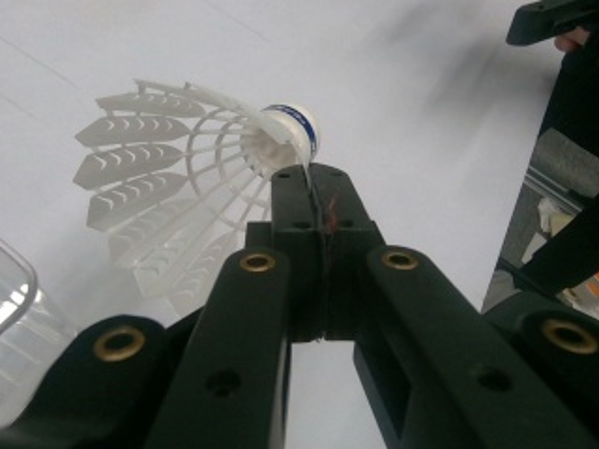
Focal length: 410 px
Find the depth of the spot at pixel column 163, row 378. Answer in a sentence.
The camera is separated from the spot at pixel column 163, row 378 by 60 mm.

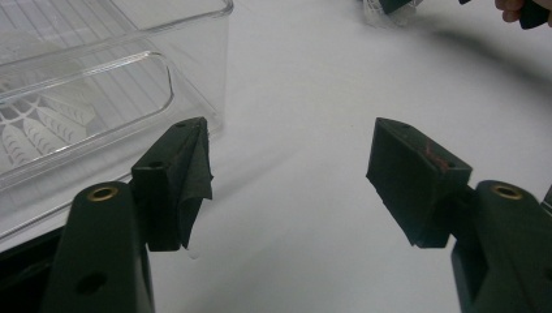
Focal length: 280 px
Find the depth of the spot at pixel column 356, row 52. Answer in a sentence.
The camera is separated from the spot at pixel column 356, row 52 by 266 mm.

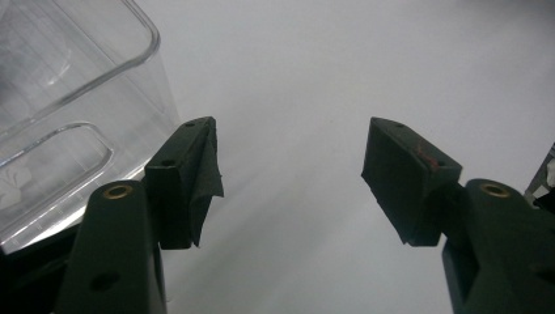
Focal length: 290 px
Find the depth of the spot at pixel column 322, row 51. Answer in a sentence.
The camera is separated from the spot at pixel column 322, row 51 by 208 mm.

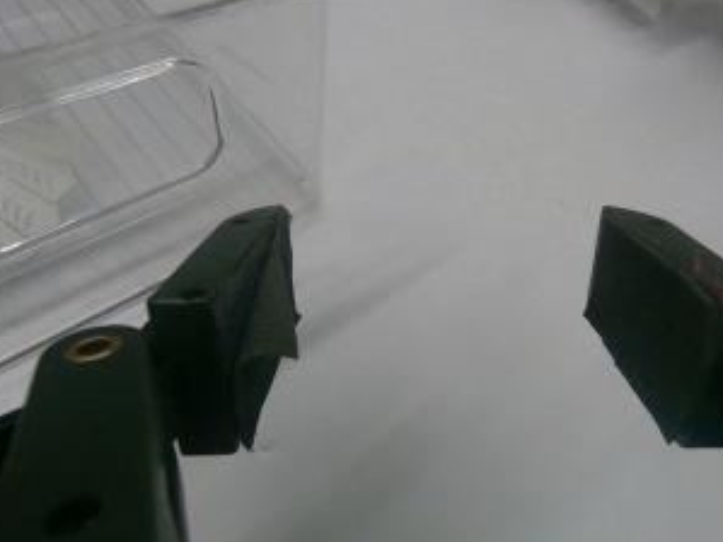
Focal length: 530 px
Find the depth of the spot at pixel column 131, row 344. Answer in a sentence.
The camera is separated from the spot at pixel column 131, row 344 by 75 mm.

